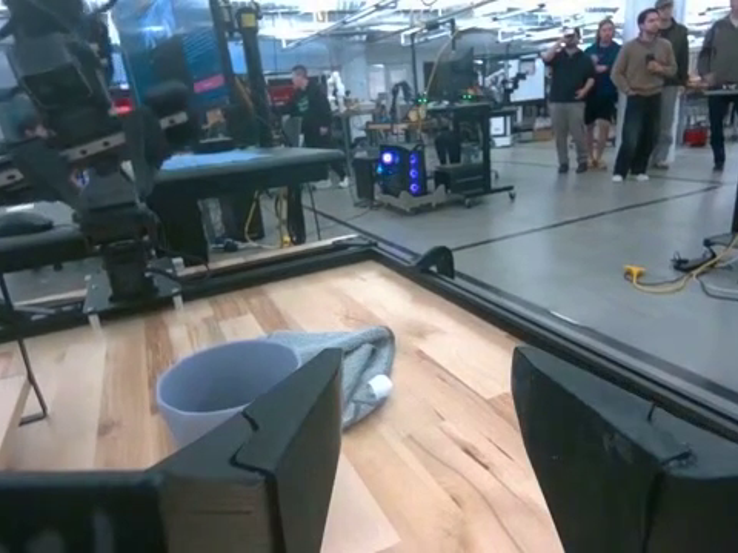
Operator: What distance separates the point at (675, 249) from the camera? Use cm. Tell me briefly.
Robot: Roughly 324.0cm.
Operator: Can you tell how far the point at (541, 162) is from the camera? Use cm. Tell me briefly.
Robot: Roughly 585.4cm from the viewpoint.
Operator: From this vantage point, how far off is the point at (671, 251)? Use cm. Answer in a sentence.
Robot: The point at (671, 251) sits about 322.3cm away.
